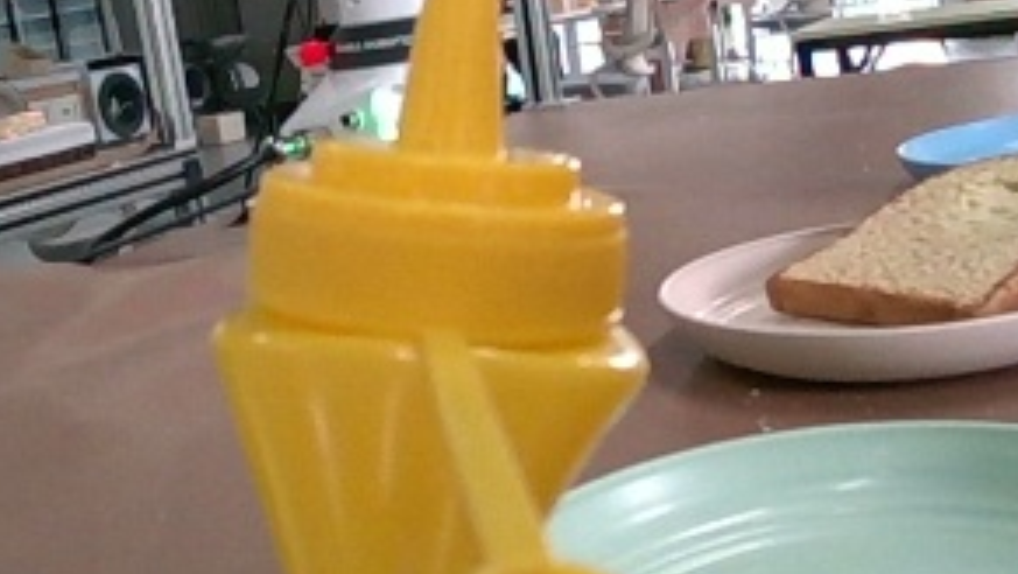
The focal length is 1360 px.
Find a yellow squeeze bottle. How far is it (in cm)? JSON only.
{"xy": [432, 358], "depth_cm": 12.8}
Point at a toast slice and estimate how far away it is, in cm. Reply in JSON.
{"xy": [998, 232], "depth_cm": 56.3}
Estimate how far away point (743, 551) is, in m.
0.359
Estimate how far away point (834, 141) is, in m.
1.095
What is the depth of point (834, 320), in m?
0.574
